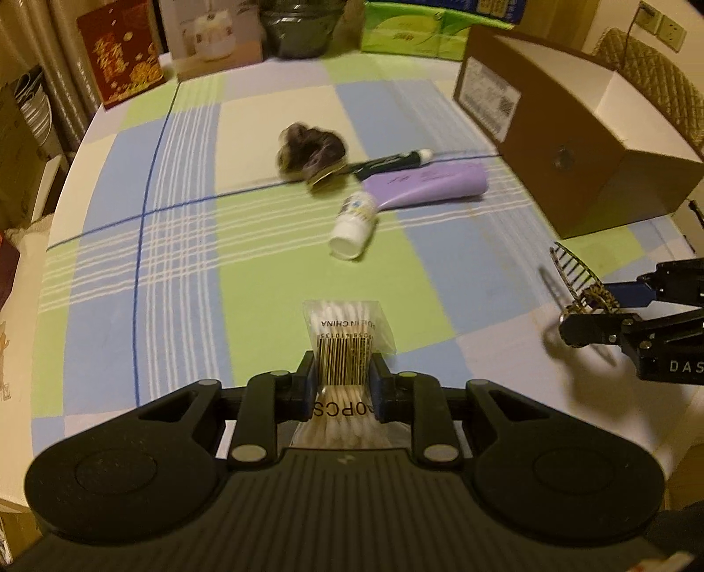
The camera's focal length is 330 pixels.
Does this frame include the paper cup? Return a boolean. false
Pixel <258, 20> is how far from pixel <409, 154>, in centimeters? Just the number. 31.5
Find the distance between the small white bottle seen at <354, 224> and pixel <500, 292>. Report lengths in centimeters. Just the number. 12.3
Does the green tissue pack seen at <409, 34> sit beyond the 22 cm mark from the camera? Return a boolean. true
